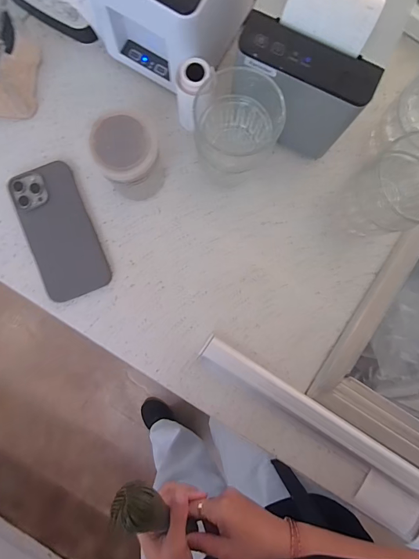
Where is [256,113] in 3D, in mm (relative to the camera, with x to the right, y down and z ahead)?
(49, -176, 354)

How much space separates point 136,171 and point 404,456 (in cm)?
44.8

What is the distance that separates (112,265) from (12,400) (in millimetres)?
1035

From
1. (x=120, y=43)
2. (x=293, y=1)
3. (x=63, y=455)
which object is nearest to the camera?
(x=293, y=1)

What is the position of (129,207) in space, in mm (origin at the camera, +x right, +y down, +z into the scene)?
(-101, -91, 418)

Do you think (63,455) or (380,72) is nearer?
(380,72)

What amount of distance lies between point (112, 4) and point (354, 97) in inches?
10.11

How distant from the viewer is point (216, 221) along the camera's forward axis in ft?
1.38

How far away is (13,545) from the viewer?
103.3 cm

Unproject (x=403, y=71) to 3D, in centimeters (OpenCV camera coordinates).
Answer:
(24.9, -26.7, 43.0)

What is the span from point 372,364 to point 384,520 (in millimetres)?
253

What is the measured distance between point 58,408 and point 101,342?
0.95 m

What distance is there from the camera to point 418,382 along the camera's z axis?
569 millimetres

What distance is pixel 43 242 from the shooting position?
40.8 centimetres

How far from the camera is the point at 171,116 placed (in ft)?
1.40

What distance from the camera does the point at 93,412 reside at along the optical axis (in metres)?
1.18

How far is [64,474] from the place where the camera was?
3.770ft

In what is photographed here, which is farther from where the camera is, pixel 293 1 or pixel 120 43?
pixel 120 43

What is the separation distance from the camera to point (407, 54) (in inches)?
16.84

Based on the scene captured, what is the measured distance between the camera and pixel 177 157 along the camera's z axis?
0.42 meters

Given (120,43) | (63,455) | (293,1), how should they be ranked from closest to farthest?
(293,1) → (120,43) → (63,455)

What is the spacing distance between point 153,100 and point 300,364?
1.263ft

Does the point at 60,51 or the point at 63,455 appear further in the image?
the point at 63,455
